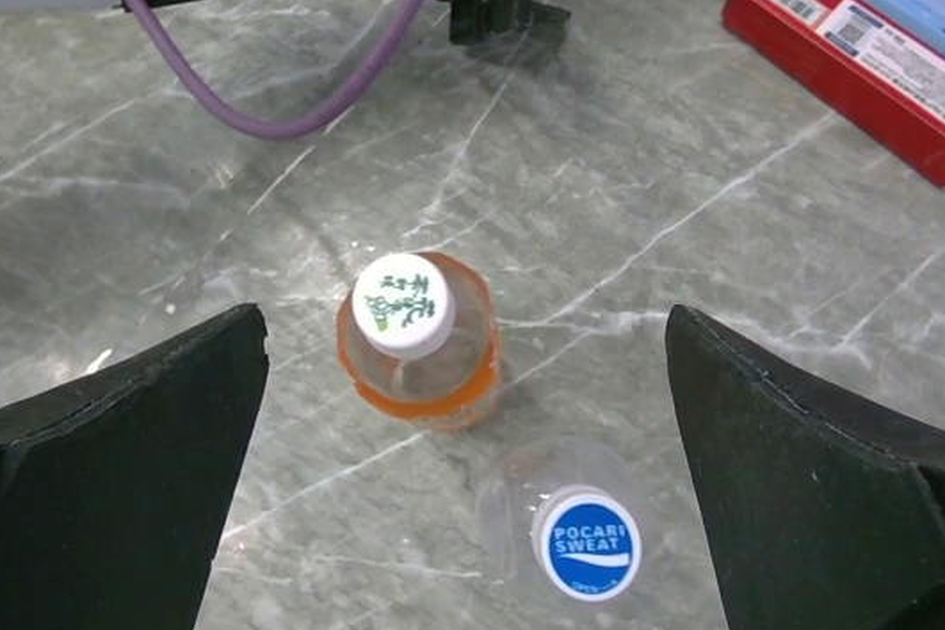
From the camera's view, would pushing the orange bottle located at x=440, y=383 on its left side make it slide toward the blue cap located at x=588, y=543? Yes
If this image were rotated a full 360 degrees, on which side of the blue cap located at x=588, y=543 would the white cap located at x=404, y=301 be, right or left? Left
